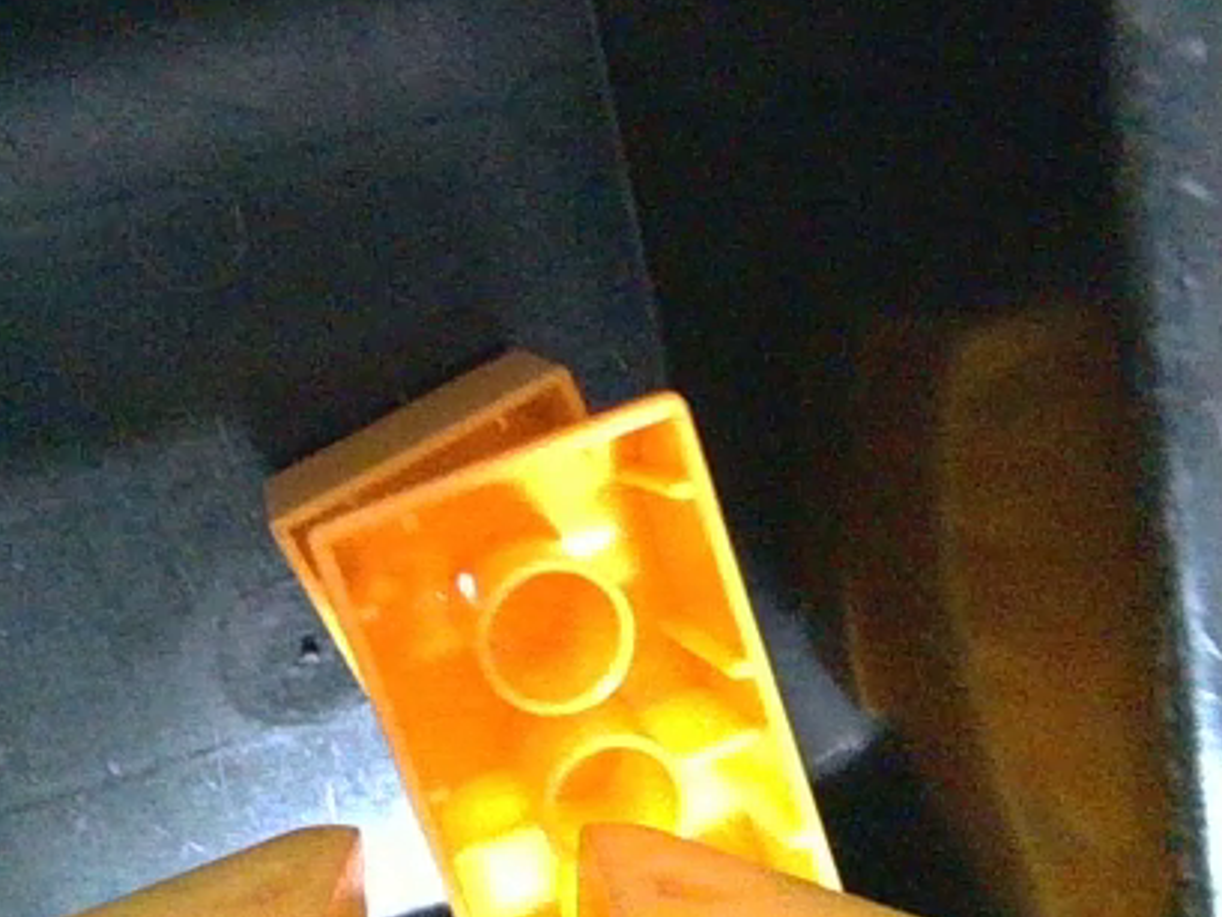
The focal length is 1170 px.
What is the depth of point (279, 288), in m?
0.13
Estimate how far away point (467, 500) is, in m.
0.10
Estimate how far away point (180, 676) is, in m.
0.14
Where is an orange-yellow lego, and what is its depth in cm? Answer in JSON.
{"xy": [539, 604], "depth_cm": 10.4}
